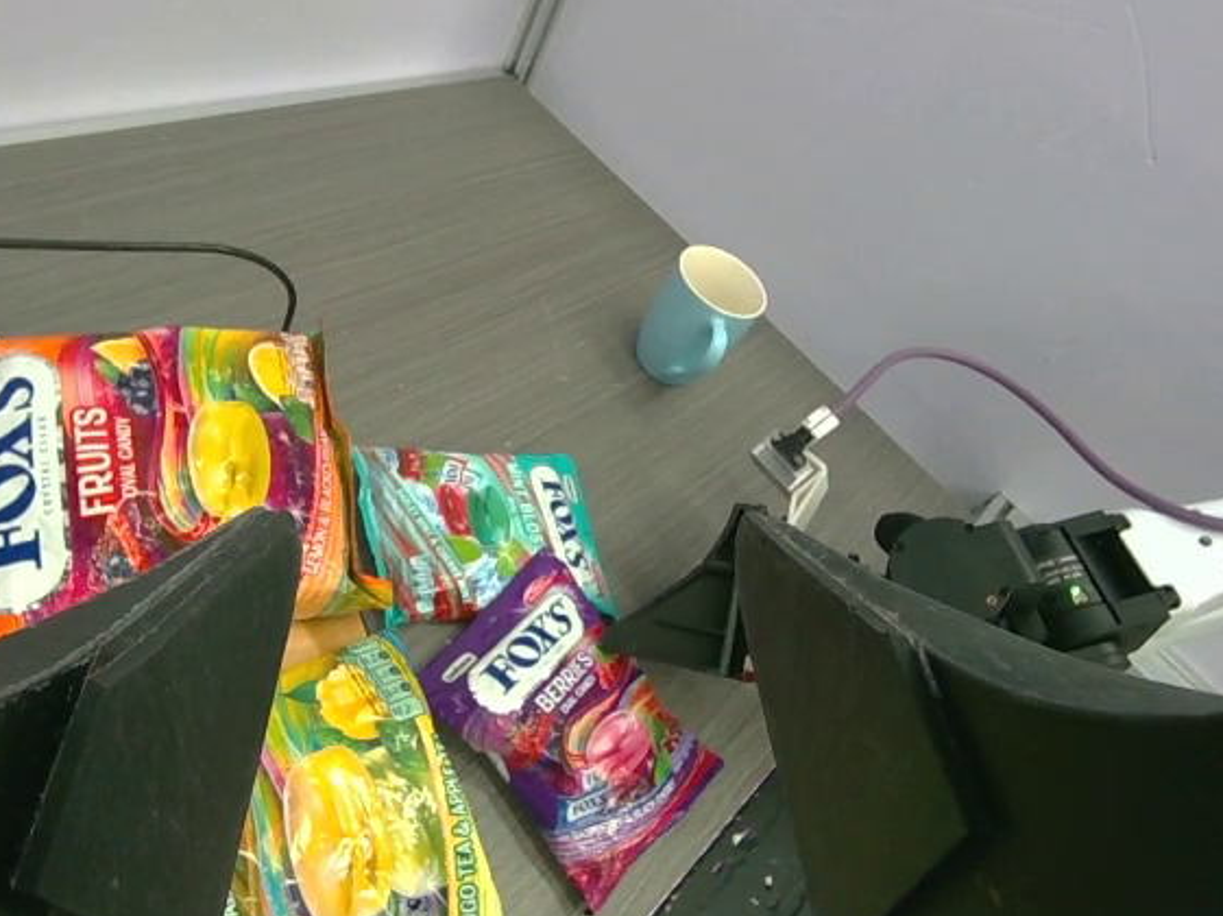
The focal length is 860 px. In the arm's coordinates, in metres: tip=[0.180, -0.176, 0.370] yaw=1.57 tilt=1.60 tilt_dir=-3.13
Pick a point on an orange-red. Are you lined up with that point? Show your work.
Orange-red: at (75, 474)
Going straight down, the gripper lands at: (339, 807)
Error right in the image ≈ -0.105 m
Error up in the image ≈ 0.095 m
Image right, in the arm's axes = (cos(yaw), sin(yaw)) = (cos(1.57), sin(1.57)) = (0.001, 1.000)
Image up, in the arm's axes = (-sin(yaw), cos(yaw)) = (-1.000, 0.001)
Move = error right × image right + error up × image up = -0.105 × (0.001, 1.000) + 0.095 × (-1.000, 0.001) = (-0.095, -0.105) m
New position = tip + move = (0.180, -0.176) + (-0.095, -0.105) = (0.085, -0.281) m
Distance to move = √((-0.095)² + (-0.105)²) = 0.142 m
Lined up (within 0.02 m)? 0.142 ≥ 0.02, so no
